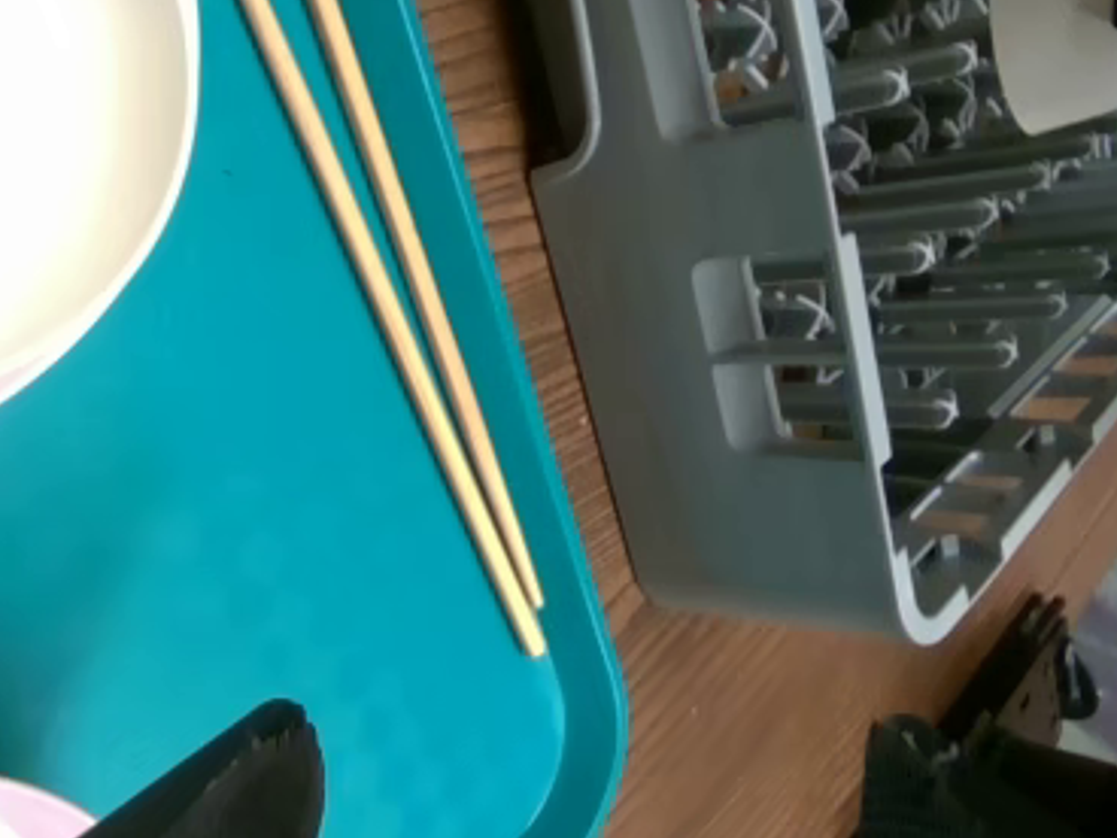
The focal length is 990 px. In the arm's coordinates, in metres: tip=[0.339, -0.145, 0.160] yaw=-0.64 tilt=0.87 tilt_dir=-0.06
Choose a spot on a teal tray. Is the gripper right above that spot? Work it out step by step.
Teal tray: pixel (171, 551)
Going straight down, the gripper lands at: (50, 536)
Error right in the image ≈ 0.026 m
Error up in the image ≈ -0.007 m
Image right, in the arm's axes = (cos(yaw), sin(yaw)) = (cos(-0.64), sin(-0.64)) = (0.802, -0.597)
Image up, in the arm's axes = (-sin(yaw), cos(yaw)) = (0.597, 0.802)
Move = error right × image right + error up × image up = 0.026 × (0.802, -0.597) + (-0.007) × (0.597, 0.802) = (0.017, -0.021) m
New position = tip + move = (0.339, -0.145) + (0.017, -0.021) = (0.356, -0.166) m
Length of the move = √(0.017² + (-0.021)²) = 0.027 m
Lined up (within 0.02 m)? 0.027 ≥ 0.02, so no
